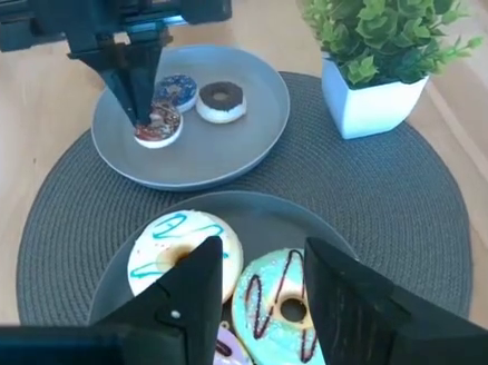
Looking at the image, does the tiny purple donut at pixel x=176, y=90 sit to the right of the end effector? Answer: no
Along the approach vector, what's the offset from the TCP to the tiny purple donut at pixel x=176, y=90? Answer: around 0.289 meters
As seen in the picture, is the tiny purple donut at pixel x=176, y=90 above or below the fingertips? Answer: above
